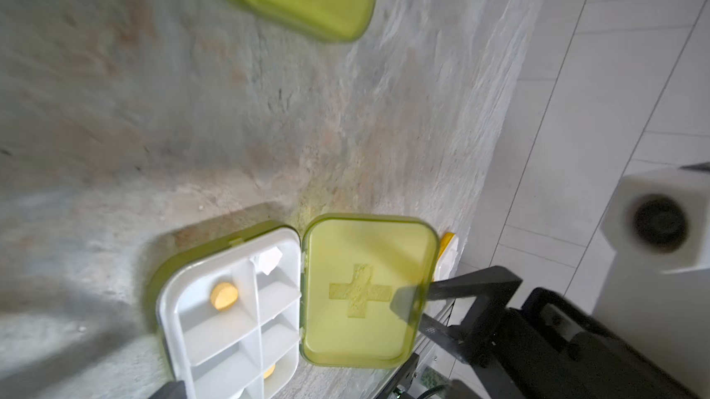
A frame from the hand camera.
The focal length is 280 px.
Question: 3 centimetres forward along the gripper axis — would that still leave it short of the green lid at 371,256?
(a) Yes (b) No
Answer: (a)

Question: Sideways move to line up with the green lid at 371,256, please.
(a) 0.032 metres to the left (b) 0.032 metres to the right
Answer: (b)

